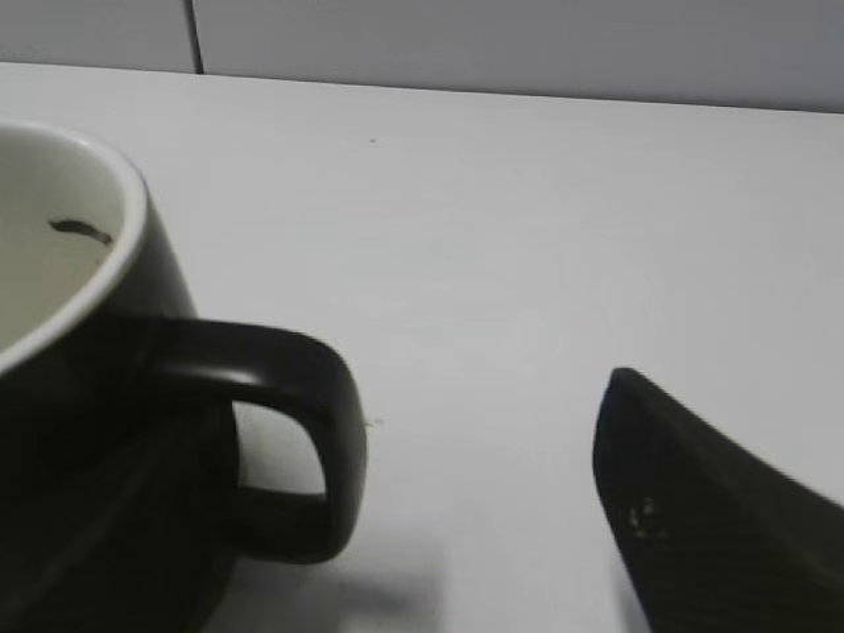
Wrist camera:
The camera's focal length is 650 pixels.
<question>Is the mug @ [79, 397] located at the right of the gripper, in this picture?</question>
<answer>Nope</answer>
